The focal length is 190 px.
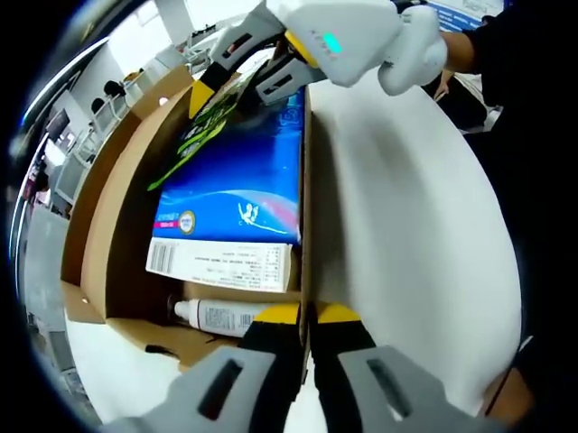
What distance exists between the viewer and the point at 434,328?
12.6cm

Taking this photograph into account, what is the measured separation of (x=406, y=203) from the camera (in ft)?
0.585

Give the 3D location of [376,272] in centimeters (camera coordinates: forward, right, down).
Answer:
(15.7, 6.5, 4.8)

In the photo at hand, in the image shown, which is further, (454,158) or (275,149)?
(454,158)

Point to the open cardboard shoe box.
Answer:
[108,225]

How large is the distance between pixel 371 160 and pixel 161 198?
0.225m

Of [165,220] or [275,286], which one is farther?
[165,220]

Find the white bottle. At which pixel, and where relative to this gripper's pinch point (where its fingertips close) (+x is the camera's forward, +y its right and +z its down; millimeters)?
(217, 317), offset (-2, -65, 27)

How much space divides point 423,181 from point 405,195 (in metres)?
0.034

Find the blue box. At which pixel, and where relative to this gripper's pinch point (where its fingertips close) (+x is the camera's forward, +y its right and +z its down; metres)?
(236, 209), offset (0.001, -0.044, -0.057)

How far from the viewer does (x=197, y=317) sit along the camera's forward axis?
0.406 ft

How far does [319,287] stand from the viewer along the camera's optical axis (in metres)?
0.158

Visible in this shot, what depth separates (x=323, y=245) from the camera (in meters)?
0.172

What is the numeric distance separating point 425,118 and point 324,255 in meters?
0.270

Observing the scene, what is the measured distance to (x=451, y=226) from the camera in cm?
16.1

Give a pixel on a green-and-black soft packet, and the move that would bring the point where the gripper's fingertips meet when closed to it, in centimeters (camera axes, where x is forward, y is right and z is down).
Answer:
(212, 116), offset (1.2, -7.7, -14.0)

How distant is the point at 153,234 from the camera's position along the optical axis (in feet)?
0.426

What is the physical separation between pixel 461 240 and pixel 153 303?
319mm

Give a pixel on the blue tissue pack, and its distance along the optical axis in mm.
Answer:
(239, 189), 130 mm

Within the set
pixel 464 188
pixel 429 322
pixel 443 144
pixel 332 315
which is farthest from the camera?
pixel 443 144

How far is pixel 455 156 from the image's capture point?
19.6 cm

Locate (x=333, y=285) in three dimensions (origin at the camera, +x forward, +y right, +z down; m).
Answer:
(0.157, 0.026, 0.058)
